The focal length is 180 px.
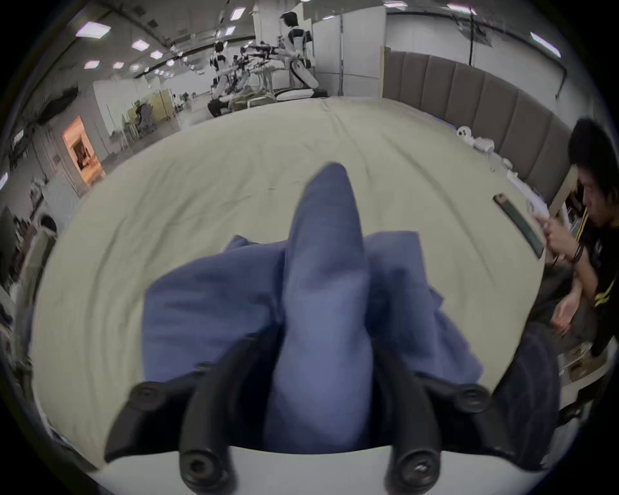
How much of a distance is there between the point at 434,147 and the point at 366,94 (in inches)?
110.52

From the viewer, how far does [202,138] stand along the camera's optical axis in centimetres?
42.7

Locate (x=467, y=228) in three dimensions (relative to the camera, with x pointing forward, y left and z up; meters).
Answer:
(0.181, -0.208, 0.027)

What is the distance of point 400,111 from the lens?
548mm

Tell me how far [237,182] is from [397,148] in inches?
12.14

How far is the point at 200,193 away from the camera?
0.775 feet

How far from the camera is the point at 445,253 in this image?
16.1 cm

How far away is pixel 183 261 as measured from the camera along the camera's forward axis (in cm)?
16.4

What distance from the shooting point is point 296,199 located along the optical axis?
21.1 cm

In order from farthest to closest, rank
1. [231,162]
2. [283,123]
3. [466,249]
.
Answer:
1. [283,123]
2. [231,162]
3. [466,249]

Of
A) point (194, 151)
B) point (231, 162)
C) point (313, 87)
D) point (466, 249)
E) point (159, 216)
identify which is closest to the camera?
point (466, 249)

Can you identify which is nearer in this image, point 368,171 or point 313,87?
point 368,171

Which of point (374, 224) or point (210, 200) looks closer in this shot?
point (374, 224)

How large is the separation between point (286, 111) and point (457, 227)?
0.630m

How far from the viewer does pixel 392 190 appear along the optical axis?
0.221 m

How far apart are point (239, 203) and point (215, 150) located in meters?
0.242

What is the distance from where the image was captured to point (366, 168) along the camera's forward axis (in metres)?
0.253

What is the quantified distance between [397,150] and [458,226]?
20.0 cm

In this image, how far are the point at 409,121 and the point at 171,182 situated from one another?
0.706 meters

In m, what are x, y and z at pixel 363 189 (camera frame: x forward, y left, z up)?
(0.222, -0.069, 0.077)

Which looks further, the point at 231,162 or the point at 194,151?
the point at 194,151

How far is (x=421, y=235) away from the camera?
0.175 metres

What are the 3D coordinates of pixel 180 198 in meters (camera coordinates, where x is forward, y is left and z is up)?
(0.235, 0.204, 0.080)
